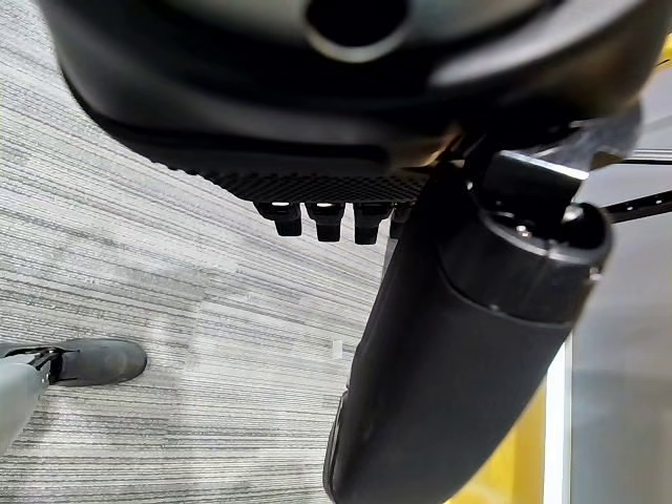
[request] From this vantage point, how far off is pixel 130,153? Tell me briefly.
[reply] Approximately 52.3 centimetres.
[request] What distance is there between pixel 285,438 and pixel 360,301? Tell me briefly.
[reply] About 31.5 centimetres apart.
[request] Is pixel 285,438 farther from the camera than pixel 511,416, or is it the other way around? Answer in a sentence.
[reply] It would be pixel 285,438.
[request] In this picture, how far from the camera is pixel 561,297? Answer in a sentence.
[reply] Pixel 561,297 sits about 6.1 centimetres away.
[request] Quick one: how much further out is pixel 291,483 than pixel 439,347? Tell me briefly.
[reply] About 52.7 centimetres.
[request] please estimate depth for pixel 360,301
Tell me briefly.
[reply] Close to 74.0 centimetres.
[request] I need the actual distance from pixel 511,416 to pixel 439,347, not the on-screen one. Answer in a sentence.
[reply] I'd say 2.9 centimetres.
